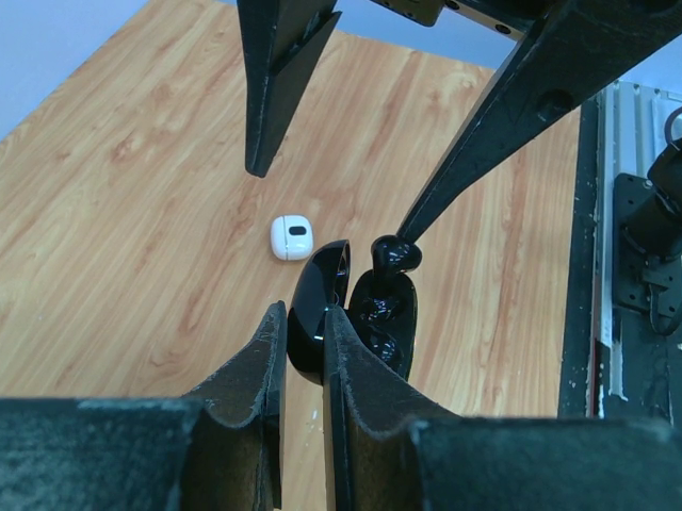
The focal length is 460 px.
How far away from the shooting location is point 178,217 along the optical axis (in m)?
0.521

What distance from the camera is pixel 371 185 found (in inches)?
22.55

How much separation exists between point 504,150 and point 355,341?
0.227ft

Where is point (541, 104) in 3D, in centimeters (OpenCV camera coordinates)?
(5.1, -3.8, 12.0)

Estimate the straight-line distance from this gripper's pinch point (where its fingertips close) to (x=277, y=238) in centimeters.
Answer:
34.9

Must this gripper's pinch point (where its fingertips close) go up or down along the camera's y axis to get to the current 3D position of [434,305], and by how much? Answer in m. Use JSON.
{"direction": "down", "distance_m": 0.033}

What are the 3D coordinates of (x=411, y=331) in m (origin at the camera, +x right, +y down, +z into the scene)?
(0.023, 0.025, 0.153)

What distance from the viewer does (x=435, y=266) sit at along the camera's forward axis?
516 mm

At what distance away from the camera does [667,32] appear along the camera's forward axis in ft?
0.307

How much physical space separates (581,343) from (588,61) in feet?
1.461

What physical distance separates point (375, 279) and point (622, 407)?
1.332 ft

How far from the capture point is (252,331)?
455 millimetres

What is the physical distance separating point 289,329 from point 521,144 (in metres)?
0.085

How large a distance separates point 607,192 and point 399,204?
10.65 inches

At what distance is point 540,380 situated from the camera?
0.456 metres

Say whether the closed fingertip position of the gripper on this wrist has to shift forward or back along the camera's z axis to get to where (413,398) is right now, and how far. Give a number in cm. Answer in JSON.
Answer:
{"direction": "back", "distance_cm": 6.9}

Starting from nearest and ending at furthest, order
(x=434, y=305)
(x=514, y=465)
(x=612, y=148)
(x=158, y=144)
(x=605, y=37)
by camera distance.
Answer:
(x=514, y=465)
(x=605, y=37)
(x=434, y=305)
(x=158, y=144)
(x=612, y=148)

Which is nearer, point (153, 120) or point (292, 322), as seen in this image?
point (292, 322)

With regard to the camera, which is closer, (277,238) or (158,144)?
(277,238)

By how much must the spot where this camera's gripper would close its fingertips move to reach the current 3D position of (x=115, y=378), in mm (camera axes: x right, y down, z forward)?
(-200, 96, 267)

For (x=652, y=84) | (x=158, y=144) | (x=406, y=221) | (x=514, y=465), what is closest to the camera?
(x=514, y=465)

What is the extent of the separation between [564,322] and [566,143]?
27.9 cm

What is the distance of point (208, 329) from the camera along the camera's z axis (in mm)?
451

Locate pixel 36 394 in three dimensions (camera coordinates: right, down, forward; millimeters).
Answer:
(-279, 127, 400)

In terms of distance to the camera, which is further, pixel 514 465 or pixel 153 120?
pixel 153 120

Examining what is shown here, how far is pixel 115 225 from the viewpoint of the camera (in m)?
0.506

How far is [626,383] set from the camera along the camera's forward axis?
46.2 cm
